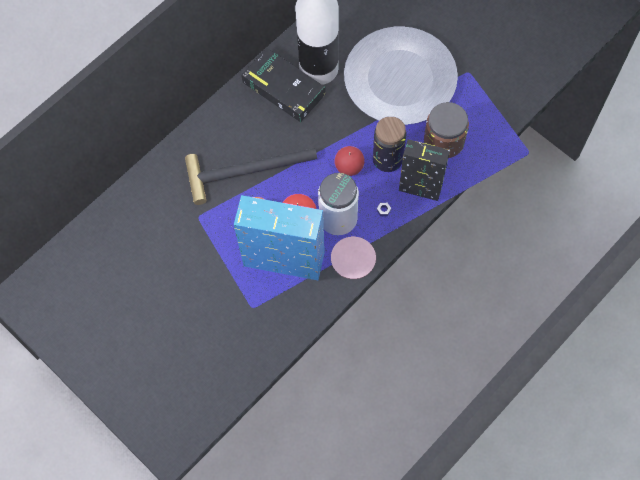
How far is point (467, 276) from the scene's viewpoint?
2961mm

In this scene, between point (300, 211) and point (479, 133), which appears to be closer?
point (300, 211)

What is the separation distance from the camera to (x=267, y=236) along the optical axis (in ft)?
6.409

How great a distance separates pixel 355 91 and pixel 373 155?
0.175m

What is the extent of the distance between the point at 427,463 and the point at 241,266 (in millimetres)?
571

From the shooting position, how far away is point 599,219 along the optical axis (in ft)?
9.911

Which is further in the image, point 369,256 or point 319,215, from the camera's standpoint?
point 369,256

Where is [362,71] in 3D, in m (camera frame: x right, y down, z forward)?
(0.095, -0.378, 2.303)

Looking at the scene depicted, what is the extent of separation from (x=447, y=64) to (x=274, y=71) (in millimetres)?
387

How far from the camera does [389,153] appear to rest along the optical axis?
6.980ft

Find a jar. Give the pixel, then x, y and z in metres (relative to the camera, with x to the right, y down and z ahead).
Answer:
(389,144), at (0.142, -0.195, 2.096)

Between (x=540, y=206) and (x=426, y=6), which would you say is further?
(x=540, y=206)

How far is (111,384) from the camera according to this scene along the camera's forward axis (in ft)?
6.727

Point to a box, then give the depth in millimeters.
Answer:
[283, 84], 2263 millimeters

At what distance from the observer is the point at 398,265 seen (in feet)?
9.767

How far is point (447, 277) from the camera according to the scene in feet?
9.713

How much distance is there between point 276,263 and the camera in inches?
81.94

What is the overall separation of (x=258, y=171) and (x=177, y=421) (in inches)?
22.00

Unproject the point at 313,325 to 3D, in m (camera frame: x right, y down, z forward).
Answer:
(-0.013, 0.174, 2.090)
